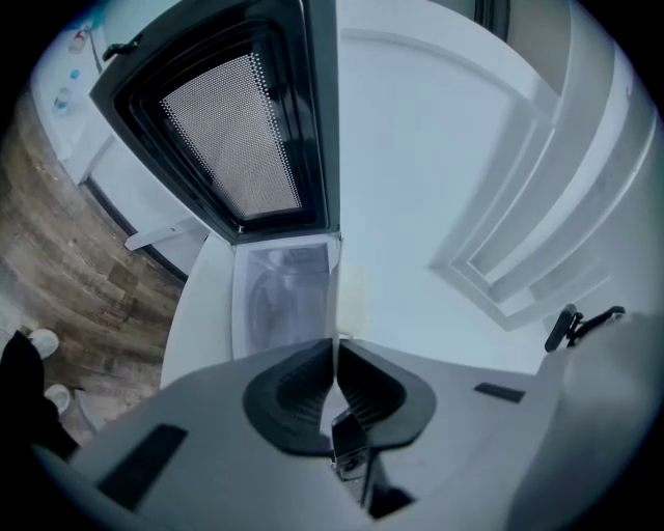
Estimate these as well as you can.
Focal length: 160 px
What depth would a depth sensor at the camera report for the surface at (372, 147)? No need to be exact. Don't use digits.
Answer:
Three hundred fifty-four millimetres.
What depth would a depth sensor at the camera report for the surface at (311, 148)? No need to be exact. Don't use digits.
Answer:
One hundred fifty-one millimetres.
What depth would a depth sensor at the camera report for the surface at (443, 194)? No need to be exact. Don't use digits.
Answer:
Four hundred eighty-two millimetres.
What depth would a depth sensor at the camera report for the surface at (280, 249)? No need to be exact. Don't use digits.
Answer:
Three hundred nineteen millimetres.
